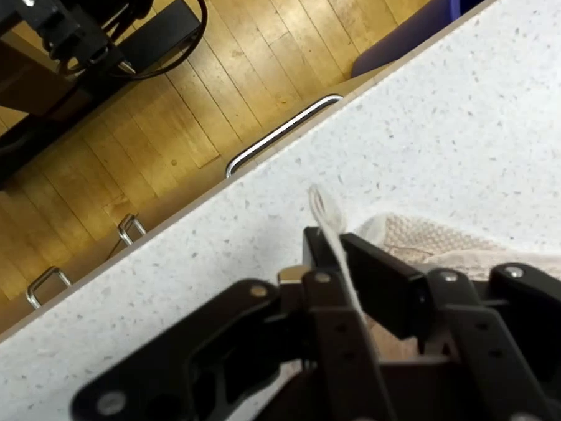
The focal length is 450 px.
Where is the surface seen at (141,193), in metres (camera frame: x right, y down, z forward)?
(-0.319, -0.038, 1.025)

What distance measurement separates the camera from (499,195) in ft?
0.78

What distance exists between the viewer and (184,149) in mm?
1033

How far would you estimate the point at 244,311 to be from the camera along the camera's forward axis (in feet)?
0.36

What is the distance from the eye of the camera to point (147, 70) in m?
0.94

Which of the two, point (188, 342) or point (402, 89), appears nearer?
point (188, 342)

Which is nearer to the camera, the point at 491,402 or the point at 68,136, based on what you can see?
the point at 491,402

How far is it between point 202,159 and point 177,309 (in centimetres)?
85.9

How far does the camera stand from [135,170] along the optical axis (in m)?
1.02

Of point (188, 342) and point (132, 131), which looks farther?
point (132, 131)

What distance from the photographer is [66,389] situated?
206 mm

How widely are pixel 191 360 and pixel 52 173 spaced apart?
1.02 metres

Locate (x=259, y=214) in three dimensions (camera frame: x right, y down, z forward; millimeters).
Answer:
(-10, 2, 213)

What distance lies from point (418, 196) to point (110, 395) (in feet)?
0.59

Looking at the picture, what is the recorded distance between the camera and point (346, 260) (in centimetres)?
15.6

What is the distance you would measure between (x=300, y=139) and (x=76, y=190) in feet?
2.99

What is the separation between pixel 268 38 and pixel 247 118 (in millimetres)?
185

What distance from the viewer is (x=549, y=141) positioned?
24.0cm

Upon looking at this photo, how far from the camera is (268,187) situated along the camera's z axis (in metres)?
0.21

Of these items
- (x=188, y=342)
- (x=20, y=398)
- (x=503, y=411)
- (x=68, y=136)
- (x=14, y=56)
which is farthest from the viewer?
(x=68, y=136)

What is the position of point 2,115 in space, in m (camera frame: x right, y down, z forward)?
(-0.599, -0.205, 0.944)

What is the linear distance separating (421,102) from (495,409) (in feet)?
0.57

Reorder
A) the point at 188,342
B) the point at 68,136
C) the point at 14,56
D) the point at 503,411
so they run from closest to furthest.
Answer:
the point at 503,411, the point at 188,342, the point at 14,56, the point at 68,136
